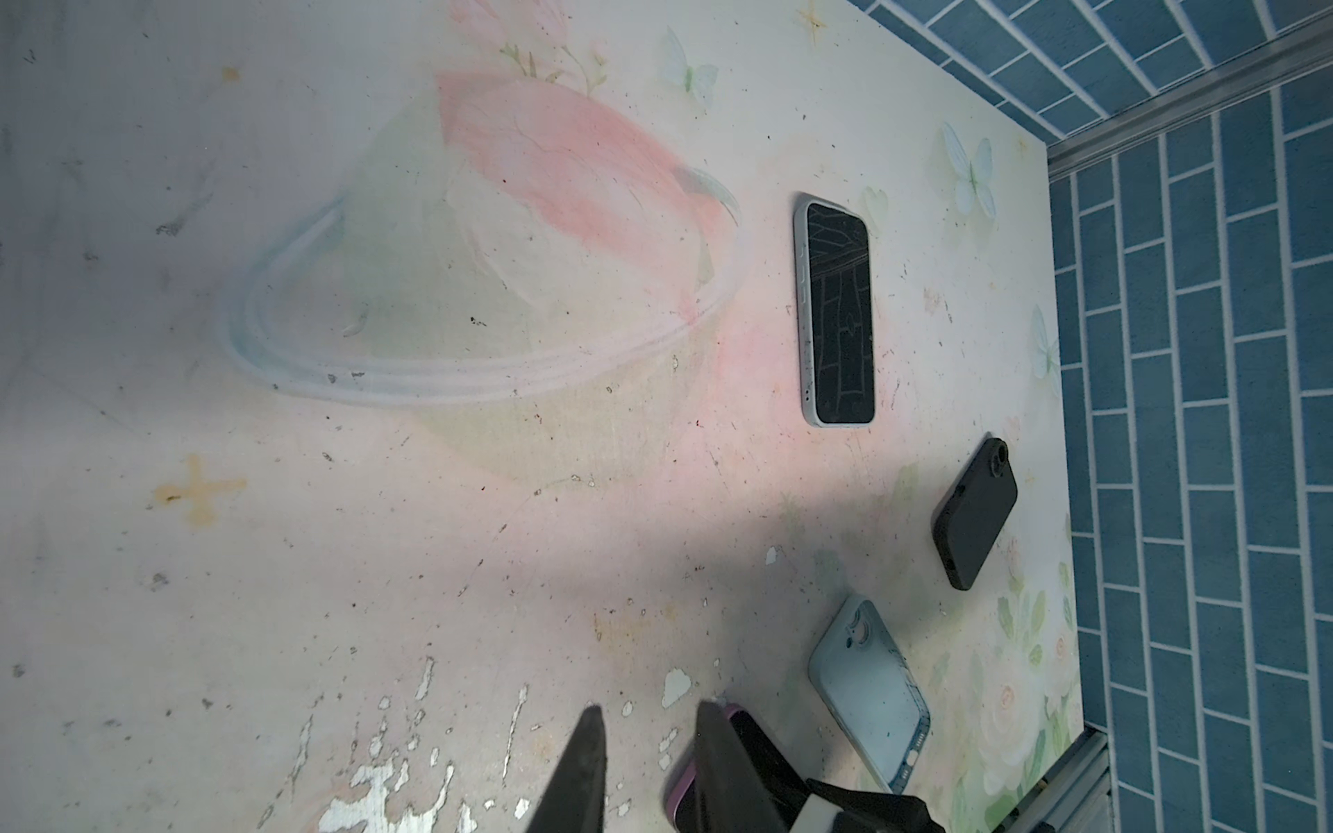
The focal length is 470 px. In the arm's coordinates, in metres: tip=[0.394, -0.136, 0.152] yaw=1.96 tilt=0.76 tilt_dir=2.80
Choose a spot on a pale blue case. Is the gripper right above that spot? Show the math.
Pale blue case: at (870, 691)
Where the gripper would land: (475, 596)
Error right in the image ≈ 0.297 m
Error up in the image ≈ -0.100 m
Image right, in the arm's axes = (cos(yaw), sin(yaw)) = (cos(1.96), sin(1.96)) = (-0.379, 0.925)
Image up, in the arm's axes = (-sin(yaw), cos(yaw)) = (-0.925, -0.379)
Move = error right · image right + error up · image up = 0.297 · (-0.379, 0.925) + (-0.100) · (-0.925, -0.379) = (-0.020, 0.313) m
Target = tip + move = (0.394, -0.136) + (-0.020, 0.313) = (0.374, 0.177) m
Length of the move = √((-0.020)² + 0.313²) = 0.314 m
Lined up (within 0.02 m)? 0.314 ≥ 0.02, so no
